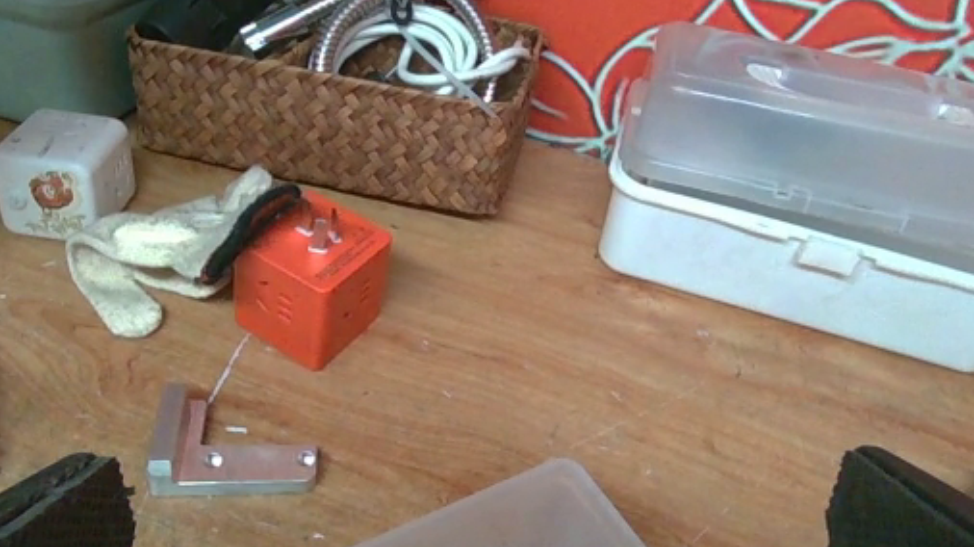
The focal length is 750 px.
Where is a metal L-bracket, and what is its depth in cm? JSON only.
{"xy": [228, 455], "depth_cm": 32.8}
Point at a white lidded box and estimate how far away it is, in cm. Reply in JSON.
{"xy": [844, 207], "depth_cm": 42.1}
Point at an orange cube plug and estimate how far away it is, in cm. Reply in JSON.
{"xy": [310, 282], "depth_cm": 35.5}
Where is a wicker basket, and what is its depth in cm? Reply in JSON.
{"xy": [333, 108], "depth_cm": 47.5}
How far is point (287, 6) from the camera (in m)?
0.500
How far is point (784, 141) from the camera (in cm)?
42.0
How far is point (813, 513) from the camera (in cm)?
36.2
